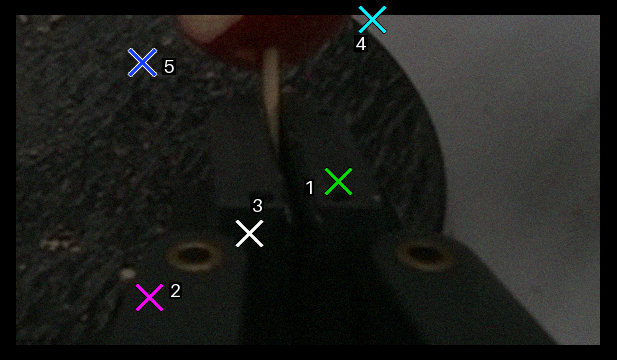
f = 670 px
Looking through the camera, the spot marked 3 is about 7.9 cm away.
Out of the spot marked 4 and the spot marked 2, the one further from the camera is the spot marked 4.
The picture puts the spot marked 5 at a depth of 23.3 cm.
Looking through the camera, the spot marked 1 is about 8.4 cm away.
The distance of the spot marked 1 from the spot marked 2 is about 2.9 cm.
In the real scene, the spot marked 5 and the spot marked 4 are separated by 12.1 cm, point to point.
